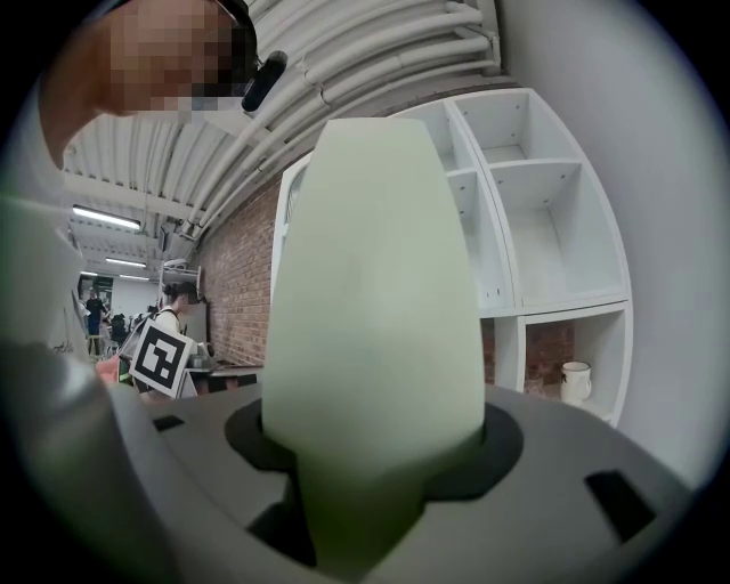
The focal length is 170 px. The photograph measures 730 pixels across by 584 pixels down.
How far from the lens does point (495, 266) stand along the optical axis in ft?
1.097

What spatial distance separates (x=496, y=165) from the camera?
286 millimetres

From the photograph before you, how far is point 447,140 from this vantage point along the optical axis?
0.491 metres

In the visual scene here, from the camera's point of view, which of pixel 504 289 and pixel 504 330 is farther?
pixel 504 330

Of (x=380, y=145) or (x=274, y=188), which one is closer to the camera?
(x=380, y=145)

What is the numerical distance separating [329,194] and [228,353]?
2.076m

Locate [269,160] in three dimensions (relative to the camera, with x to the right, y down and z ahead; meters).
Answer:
(-0.817, -1.076, 1.098)

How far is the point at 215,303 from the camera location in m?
1.673

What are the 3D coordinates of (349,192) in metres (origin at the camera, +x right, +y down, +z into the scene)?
(-0.008, -0.041, 0.066)

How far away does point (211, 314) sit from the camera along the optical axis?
67.95 inches

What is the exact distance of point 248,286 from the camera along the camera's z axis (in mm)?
1277

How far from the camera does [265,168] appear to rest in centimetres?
117.2

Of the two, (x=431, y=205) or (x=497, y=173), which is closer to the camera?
(x=431, y=205)

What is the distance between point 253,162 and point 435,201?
5.762 feet

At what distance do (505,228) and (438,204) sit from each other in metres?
0.337

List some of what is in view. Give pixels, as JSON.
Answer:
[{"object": "board", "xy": [372, 284]}]

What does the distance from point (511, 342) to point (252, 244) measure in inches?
68.27

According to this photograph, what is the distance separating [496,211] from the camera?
0.290 meters
